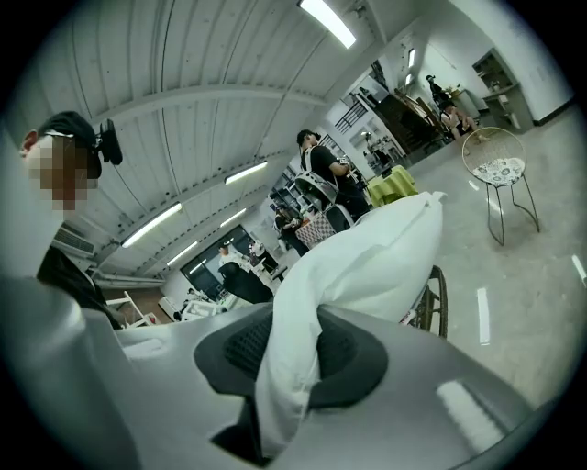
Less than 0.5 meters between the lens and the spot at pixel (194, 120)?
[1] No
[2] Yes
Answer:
1
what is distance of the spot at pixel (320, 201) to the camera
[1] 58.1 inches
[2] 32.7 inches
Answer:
1
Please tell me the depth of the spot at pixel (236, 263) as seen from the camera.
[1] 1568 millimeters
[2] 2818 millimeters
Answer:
1
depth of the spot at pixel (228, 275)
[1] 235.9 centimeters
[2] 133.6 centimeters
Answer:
2
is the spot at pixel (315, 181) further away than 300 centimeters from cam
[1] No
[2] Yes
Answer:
1
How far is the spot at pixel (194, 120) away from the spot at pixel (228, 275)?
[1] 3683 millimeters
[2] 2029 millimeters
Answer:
2
